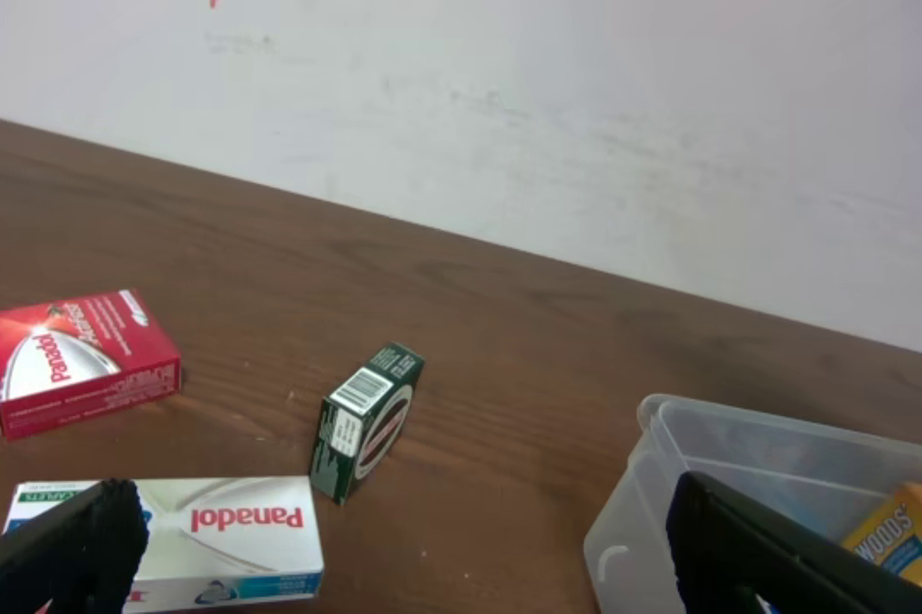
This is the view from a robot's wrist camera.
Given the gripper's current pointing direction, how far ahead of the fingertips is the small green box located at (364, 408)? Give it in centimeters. Approximately 14.2cm
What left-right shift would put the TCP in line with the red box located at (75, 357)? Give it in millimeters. Left by 166mm
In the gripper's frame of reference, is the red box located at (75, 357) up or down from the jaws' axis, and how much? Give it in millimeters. Down by 78mm
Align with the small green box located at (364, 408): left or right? Left
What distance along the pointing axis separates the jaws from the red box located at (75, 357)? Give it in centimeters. Approximately 17.7cm
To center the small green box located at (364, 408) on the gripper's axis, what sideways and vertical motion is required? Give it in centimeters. Left by 1.3cm, down by 8.5cm
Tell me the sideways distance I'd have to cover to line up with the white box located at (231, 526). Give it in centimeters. Left by 6.8cm
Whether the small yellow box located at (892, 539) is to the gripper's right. Yes
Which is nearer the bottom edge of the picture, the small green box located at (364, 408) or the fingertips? The fingertips
